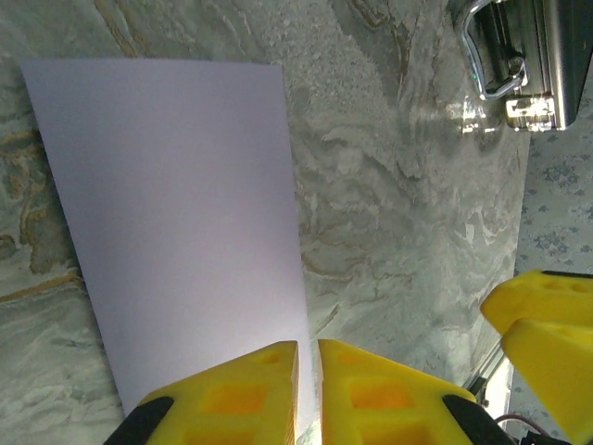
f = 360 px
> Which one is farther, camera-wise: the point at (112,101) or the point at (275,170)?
point at (275,170)
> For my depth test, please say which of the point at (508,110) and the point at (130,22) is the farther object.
point at (508,110)
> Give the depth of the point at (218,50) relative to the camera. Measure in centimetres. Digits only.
13.6
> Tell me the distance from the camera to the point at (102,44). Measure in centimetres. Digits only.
10.7
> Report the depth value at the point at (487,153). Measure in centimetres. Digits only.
38.9
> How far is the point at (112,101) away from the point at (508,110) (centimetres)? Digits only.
39.3
